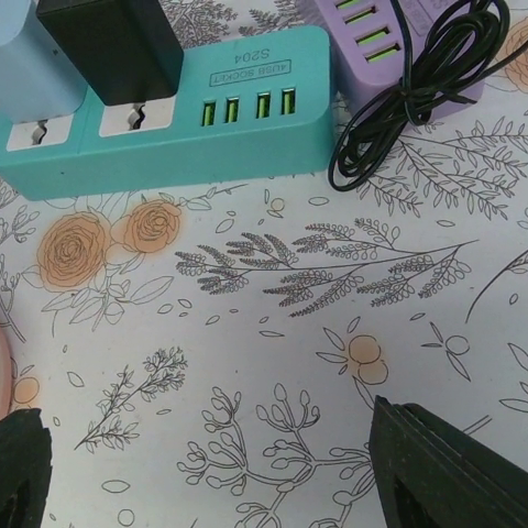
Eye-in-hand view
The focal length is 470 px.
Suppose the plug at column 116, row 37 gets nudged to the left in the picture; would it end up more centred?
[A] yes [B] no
B
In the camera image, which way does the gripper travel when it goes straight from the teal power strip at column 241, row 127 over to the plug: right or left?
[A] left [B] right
A
